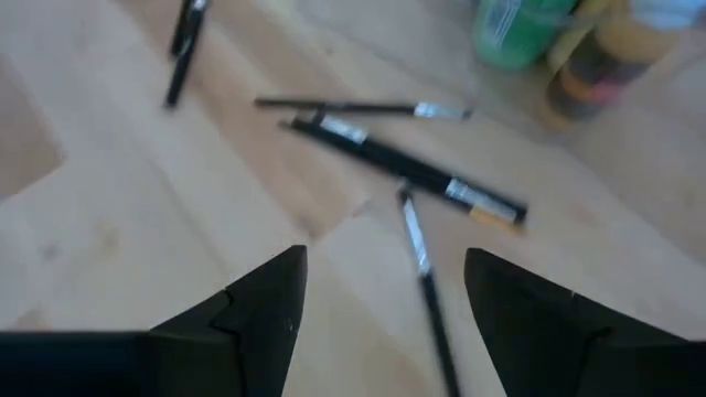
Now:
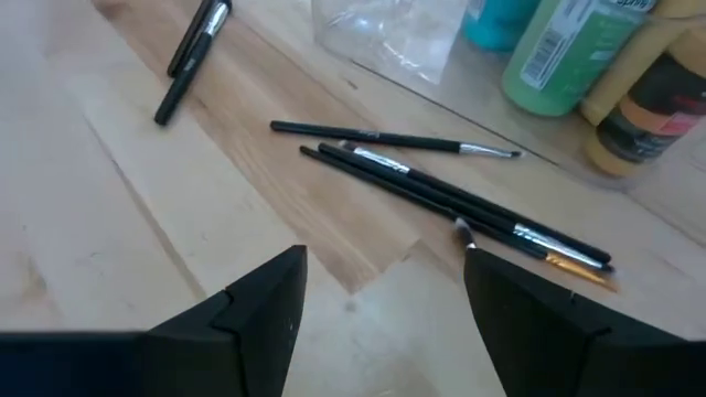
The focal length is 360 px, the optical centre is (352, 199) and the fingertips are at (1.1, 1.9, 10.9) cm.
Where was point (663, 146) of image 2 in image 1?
[593, 108]
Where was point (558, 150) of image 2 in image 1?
[513, 104]
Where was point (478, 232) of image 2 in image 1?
[418, 189]
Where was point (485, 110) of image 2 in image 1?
[449, 67]
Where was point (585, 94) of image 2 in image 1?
[547, 47]
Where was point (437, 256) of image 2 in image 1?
[381, 211]
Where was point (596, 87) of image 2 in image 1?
[556, 41]
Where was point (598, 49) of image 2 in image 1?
[544, 15]
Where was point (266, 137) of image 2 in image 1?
[252, 111]
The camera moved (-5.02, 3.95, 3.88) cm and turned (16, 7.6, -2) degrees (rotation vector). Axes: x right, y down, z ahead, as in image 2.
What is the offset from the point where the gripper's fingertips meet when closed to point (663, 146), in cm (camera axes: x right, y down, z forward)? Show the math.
Match in image 1: (593, 108)
Lens distortion: small
With the camera's turn undone = (593, 108) rotated by (-16, -7.6, 2) degrees = (525, 220)
Disparity in x = 525 − 663 = -138 px
Pixels from centre = 525 − 352 = 173 px
Depth = (focal length × move right − pixels from centre × move ahead) ÷ disparity = (360 × (-5.02) − 173 × 3.88) ÷ (-138) = (-1807.2 − 671.24) ÷ (-138) = -2478.44 ÷ (-138) = 18.0 cm
Right of the camera ≈ 15.7 cm
Down from the camera ≈ -2.7 cm
From the fingertips = (right, down, depth) − fingertips = (15.7, -2.7, 18.0) − (1.1, 1.9, 10.9) = (14.6, -4.6, 7.1) cm
Would the fingertips close on that exact spot? no
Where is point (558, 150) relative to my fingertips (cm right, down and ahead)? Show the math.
Match in image 1: (513, 104)
Lens distortion: small
With the camera's turn undone = (513, 104) rotated by (-16, -7.6, 2) degrees = (456, 213)
Disparity in x = 456 − 558 = -102 px
Pixels from centre = 456 − 352 = 104 px
Depth = (focal length × move right − pixels from centre × move ahead) ÷ disparity = (360 × (-5.02) − 104 × 3.88) ÷ (-102) = (-1807.2 − 403.52) ÷ (-102) = -2210.72 ÷ (-102) = 21.7 cm
Right of the camera = (x − centre x) × depth ÷ focal length = (558 − 352) × 21.7 ÷ 360 = 12.4 cm
Down from the camera = (y − centre y) × depth ÷ focal length = (150 − 199) × 21.7 ÷ 360 = -3.0 cm
From the fingertips = (right, down, depth) − fingertips = (12.4, -3.0, 21.7) − (1.1, 1.9, 10.9) = (11.3, -4.9, 10.8) cm
Would the fingertips close on that exact spot? no
